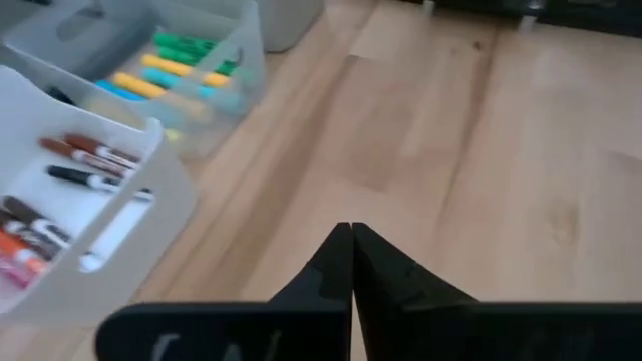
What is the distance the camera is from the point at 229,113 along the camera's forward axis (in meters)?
0.300

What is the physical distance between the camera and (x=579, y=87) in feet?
0.996

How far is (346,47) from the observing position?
365mm

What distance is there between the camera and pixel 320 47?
1.210ft

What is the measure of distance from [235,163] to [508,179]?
23.1 centimetres

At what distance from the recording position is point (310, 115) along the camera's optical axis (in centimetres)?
31.5

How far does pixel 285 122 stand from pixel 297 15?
0.134 meters

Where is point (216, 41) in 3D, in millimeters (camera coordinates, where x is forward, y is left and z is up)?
(352, 117, 155)

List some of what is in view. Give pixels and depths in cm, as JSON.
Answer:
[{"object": "White bin", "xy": [165, 196], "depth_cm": 22.7}]

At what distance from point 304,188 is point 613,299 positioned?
0.742ft

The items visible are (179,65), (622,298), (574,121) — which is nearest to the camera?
(622,298)

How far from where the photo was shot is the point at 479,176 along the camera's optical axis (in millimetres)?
264

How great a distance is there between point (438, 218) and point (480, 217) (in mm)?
31

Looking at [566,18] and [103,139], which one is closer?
[103,139]

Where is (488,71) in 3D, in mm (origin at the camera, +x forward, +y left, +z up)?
(325, -166, 113)

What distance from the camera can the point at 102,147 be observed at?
0.297 meters

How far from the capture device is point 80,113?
27.0cm

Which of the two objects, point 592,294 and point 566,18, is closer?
point 592,294
